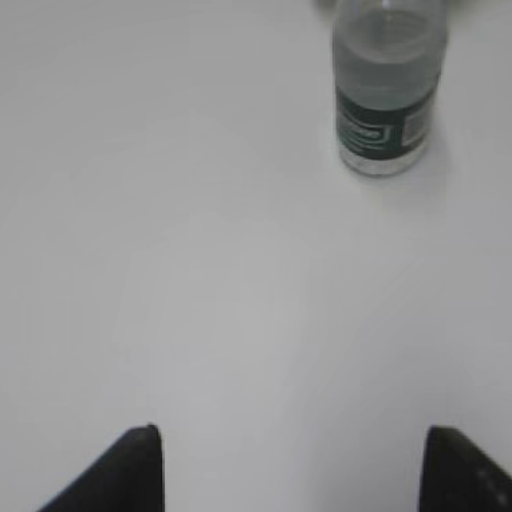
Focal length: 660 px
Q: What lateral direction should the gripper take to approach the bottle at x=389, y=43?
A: right
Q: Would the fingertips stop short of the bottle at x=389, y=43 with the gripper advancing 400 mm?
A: nope
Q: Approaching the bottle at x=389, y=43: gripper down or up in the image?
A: up
